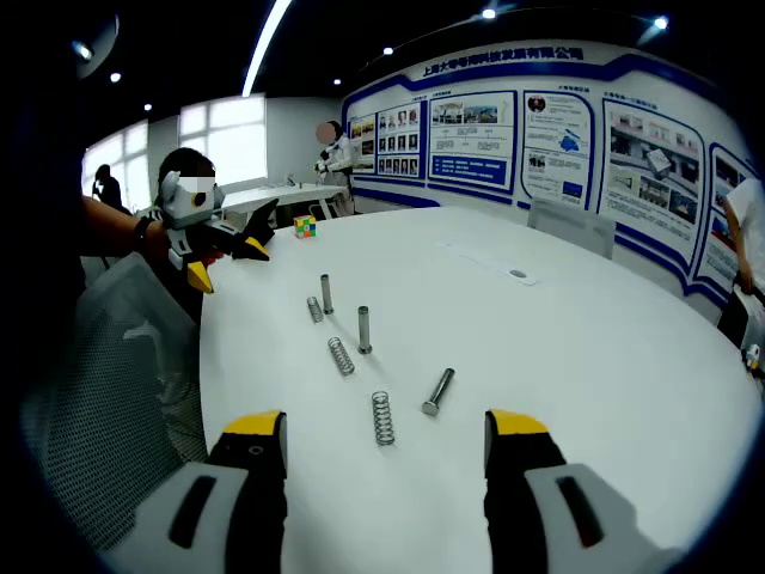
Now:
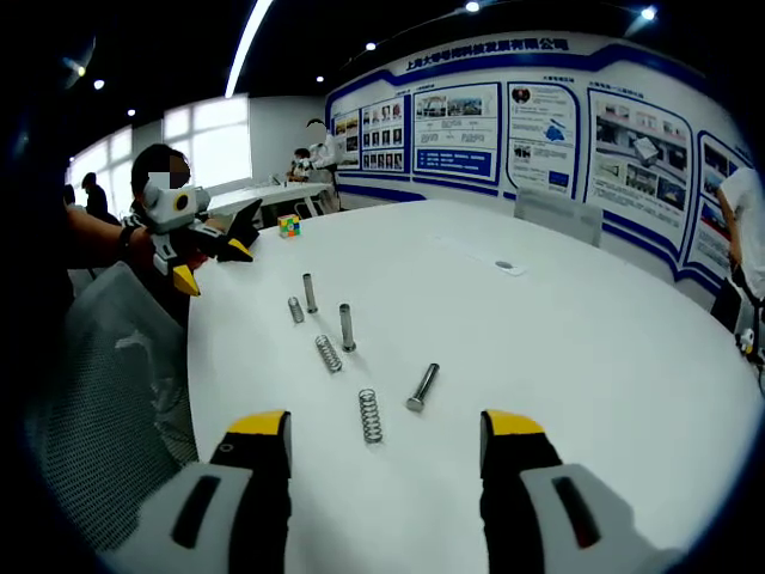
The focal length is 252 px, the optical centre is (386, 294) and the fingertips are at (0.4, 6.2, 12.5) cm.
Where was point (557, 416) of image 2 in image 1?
[564, 420]
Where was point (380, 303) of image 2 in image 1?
[396, 306]
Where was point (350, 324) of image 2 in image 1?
[368, 327]
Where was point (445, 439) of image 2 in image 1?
[456, 443]
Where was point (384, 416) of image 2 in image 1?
[396, 419]
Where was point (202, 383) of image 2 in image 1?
[212, 380]
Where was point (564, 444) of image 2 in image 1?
[570, 447]
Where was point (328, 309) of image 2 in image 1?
[342, 311]
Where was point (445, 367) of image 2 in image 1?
[459, 372]
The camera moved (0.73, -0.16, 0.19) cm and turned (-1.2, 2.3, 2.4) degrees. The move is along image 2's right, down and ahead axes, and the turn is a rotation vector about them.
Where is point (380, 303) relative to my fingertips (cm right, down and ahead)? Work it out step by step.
Same point in image 1: (396, 306)
Lens distortion: small
Corrected for the turn = (396, 306) rotated by (1.2, -2.3, -2.4) degrees = (386, 300)
Shift in x = 386 - 380 = 6 px, too small to triangulate
Depth by eye ≈ 37.8 cm
Right of the camera = (x - centre x) × depth / focal length = (380 - 386) × 37.8 / 252 = -0.9 cm
Down from the camera = (y - centre y) × depth / focal length = (303 - 294) × 37.8 / 252 = 1.3 cm
Offset = (right, down, depth) - fingertips = (-0.9, 1.3, 37.8) - (0.4, 6.2, 12.5) = (-1.3, -4.9, 25.3) cm
Between the fingers? no
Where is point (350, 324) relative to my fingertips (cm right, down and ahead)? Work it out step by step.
Same point in image 1: (368, 327)
Lens distortion: small
Corrected for the turn = (368, 327) rotated by (1.2, -2.3, -2.4) degrees = (359, 323)
Shift in x = 359 - 350 = 9 px, too small to triangulate
Depth by eye ≈ 27.3 cm
Right of the camera = (x - centre x) × depth / focal length = (350 - 386) × 27.3 / 252 = -3.9 cm
Down from the camera = (y - centre y) × depth / focal length = (324 - 294) × 27.3 / 252 = 3.2 cm
Offset = (right, down, depth) - fingertips = (-3.9, 3.2, 27.3) - (0.4, 6.2, 12.5) = (-4.3, -3.0, 14.8) cm
Between the fingers? no
